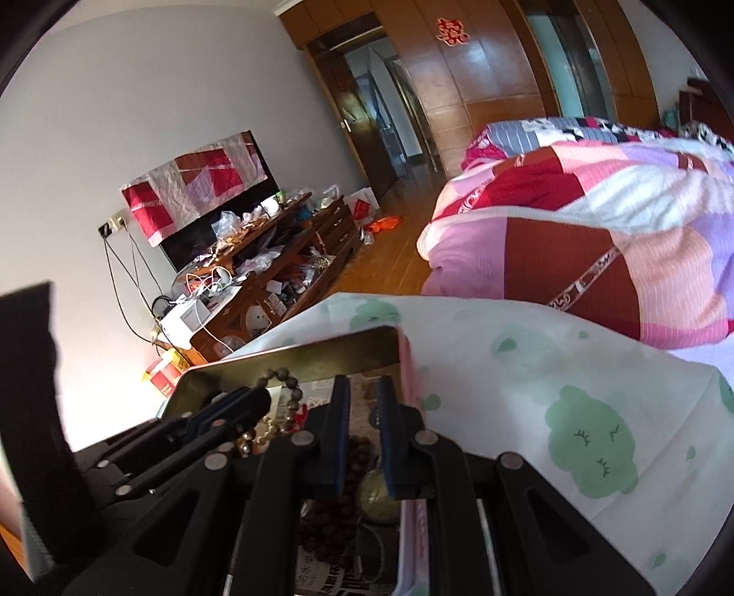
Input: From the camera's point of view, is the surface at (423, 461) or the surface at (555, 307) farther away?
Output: surface at (555, 307)
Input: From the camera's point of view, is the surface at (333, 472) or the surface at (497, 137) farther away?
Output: surface at (497, 137)
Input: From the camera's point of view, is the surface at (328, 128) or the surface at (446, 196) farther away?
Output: surface at (328, 128)
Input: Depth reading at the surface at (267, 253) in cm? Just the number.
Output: 134.1
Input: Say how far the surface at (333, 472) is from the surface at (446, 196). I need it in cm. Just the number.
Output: 87.1
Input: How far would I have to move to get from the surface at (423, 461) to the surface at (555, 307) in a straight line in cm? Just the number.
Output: 29.6
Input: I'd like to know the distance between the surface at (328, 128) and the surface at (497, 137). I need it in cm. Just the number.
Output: 214.0
